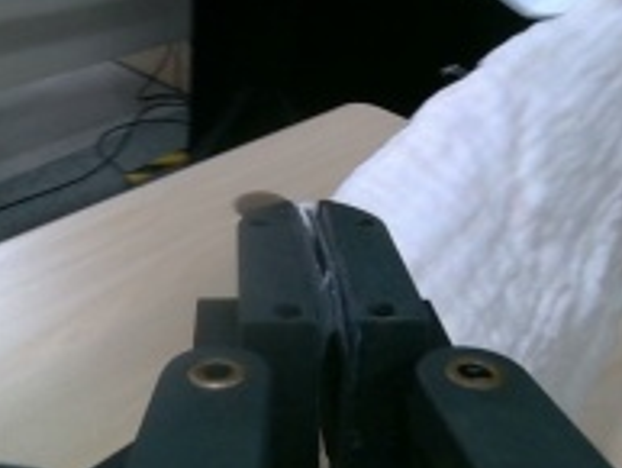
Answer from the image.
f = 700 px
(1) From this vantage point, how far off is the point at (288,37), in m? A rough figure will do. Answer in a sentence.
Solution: From the lens, the point at (288,37) is about 1.32 m away.
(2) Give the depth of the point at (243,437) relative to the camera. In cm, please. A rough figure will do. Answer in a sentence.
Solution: The point at (243,437) sits 6 cm from the camera.
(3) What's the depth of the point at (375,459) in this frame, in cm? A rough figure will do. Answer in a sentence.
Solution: In this image, the depth of the point at (375,459) is roughly 8 cm.
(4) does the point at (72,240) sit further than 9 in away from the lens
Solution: Yep
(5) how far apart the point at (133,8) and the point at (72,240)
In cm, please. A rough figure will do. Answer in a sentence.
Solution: The distance from the point at (133,8) to the point at (72,240) is 142 cm.
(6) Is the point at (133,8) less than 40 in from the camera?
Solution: Nope
